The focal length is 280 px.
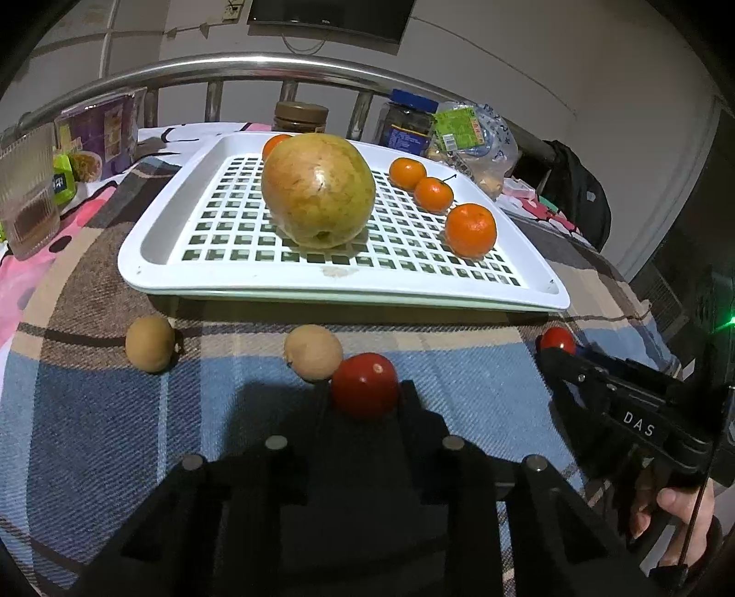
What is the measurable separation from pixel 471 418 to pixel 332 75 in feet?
1.787

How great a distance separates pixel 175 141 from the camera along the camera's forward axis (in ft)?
0.963

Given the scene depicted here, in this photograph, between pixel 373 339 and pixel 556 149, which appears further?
pixel 556 149

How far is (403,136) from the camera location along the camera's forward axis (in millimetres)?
299

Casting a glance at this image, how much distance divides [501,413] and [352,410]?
9.2cm

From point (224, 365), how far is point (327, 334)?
0.052 metres

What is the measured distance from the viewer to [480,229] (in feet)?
0.637

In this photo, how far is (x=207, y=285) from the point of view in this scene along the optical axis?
4.11 inches

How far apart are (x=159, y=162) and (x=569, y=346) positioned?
1.407 ft

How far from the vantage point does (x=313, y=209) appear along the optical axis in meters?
0.131

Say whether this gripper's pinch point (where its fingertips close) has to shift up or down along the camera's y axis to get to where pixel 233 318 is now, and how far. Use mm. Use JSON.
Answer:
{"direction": "up", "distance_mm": 33}

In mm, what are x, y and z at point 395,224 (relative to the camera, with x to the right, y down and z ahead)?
(27, -76, 226)

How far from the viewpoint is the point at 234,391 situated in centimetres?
11.5

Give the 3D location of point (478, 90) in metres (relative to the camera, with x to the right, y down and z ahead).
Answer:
(0.682, -1.335, 1.167)

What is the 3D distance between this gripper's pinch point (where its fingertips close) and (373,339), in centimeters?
3.4

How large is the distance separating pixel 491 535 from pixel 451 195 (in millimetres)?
273

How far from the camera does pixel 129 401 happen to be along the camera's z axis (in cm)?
9.2

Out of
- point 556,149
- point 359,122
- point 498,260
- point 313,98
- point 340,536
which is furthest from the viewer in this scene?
point 556,149

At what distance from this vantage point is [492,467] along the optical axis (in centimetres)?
6.6

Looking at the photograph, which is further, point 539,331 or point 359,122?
point 359,122

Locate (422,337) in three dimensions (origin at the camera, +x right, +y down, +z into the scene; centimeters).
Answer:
(3.6, 1.3, 16.7)

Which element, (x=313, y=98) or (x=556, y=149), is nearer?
(x=313, y=98)

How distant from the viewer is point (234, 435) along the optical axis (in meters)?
0.102

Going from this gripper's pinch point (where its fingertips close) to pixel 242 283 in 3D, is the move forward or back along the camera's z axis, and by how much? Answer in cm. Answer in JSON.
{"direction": "back", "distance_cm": 2.1}

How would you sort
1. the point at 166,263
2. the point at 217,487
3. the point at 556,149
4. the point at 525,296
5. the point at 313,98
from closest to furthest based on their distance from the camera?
the point at 217,487 → the point at 166,263 → the point at 525,296 → the point at 313,98 → the point at 556,149

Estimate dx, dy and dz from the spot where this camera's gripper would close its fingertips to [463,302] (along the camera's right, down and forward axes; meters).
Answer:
(0.055, -0.042, 0.017)

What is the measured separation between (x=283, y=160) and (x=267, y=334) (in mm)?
92
